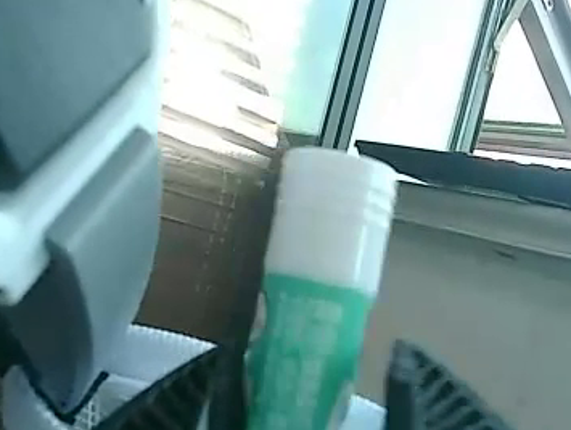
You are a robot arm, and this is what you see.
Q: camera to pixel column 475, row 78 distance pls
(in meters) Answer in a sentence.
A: It's about 0.761 meters away.
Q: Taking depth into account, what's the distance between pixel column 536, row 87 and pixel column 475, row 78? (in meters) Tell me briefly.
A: Looks like 0.386 meters.
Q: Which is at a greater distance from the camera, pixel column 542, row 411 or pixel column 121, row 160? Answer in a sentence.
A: It's pixel column 542, row 411.
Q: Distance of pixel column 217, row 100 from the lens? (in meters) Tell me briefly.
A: Roughly 0.651 meters.
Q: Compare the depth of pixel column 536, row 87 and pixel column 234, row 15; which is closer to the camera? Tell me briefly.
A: Should be pixel column 234, row 15.
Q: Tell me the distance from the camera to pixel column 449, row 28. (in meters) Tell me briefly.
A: Roughly 0.744 meters.
